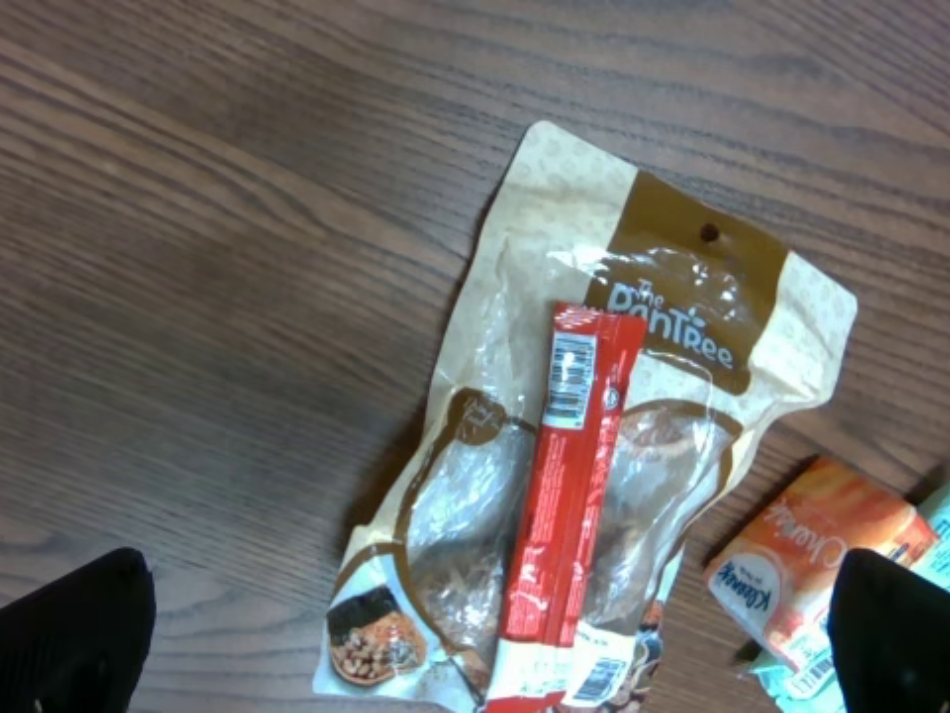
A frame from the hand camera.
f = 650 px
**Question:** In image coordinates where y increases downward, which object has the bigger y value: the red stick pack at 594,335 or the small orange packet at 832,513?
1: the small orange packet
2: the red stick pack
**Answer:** 1

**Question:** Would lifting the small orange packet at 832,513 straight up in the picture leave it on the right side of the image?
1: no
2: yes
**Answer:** 2

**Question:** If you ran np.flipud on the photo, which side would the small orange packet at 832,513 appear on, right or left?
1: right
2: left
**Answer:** 1

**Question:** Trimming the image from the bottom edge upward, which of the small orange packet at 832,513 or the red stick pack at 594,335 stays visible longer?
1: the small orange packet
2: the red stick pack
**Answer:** 2

